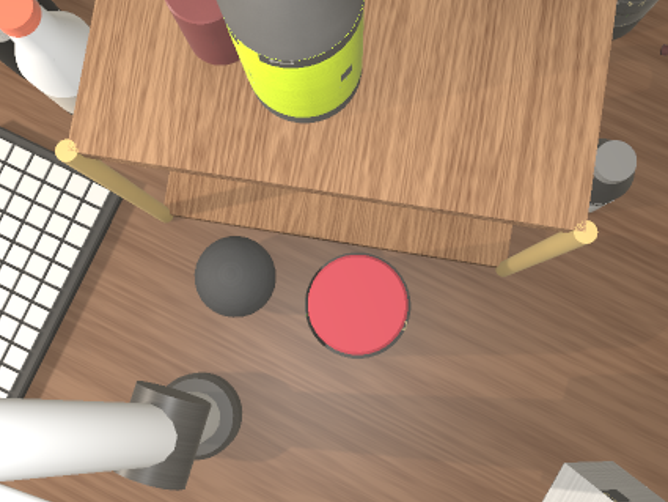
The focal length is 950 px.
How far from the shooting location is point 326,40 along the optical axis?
395mm

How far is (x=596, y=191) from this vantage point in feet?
2.346

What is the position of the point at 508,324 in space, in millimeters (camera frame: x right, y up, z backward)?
(146, -62, -804)

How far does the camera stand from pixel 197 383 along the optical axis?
770 millimetres

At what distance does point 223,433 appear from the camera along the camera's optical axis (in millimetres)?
766

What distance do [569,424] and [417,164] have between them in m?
0.361

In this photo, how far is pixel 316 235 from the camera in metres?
0.798

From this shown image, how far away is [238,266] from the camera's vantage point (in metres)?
0.747

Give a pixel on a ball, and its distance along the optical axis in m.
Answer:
(234, 276), 0.745 m

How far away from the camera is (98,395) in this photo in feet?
2.643

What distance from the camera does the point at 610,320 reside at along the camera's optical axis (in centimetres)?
80.3

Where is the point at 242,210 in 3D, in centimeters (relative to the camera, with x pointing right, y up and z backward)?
(-7.7, 3.5, -80.1)
